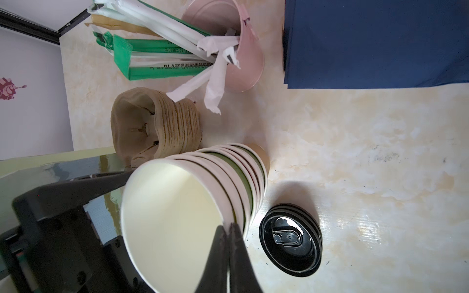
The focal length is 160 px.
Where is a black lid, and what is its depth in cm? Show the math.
Location: (290, 236)
Opposite edges: (271, 261), (314, 219)
Size in the image = sqrt((314 - 271)^2 + (261 - 219)^2) = 60 px
Real size ≈ 9.5 cm
Depth = focal length * real size / size in the image = 160 * 9.5 / 60 = 25.3 cm
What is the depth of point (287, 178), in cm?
28.7
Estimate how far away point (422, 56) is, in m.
0.16
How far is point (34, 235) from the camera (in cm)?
11.0
